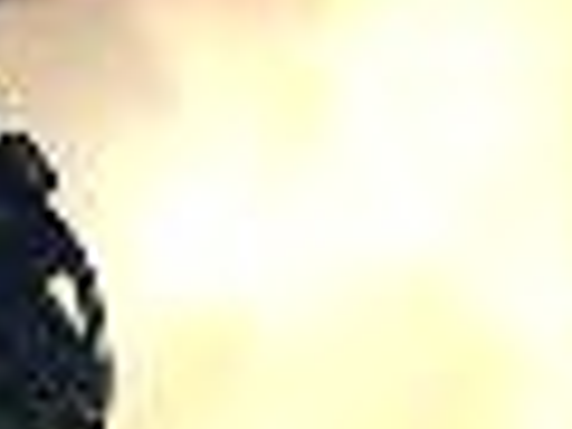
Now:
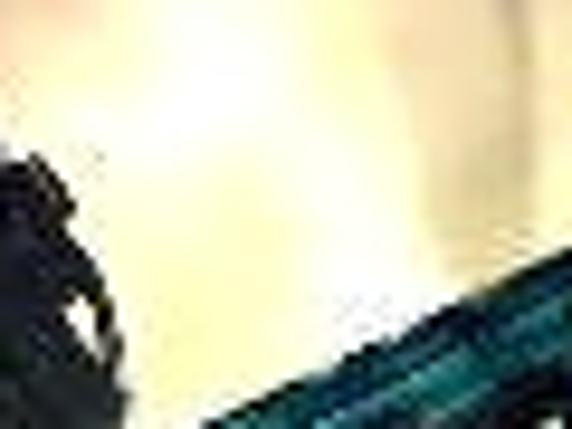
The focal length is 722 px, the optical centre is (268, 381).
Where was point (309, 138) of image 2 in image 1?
out of view
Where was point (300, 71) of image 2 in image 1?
out of view
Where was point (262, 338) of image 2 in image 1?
out of view
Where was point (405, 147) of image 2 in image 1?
out of view
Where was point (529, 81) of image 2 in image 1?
out of view
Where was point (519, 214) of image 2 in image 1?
out of view
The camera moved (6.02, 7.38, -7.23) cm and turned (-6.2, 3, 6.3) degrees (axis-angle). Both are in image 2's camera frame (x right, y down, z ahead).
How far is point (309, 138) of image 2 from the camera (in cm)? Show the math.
Match in image 1: out of view, so can't triangulate
Depth ≈ 25.3 cm
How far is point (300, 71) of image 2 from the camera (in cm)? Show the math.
Match in image 1: out of view, so can't triangulate
Depth ≈ 24.1 cm
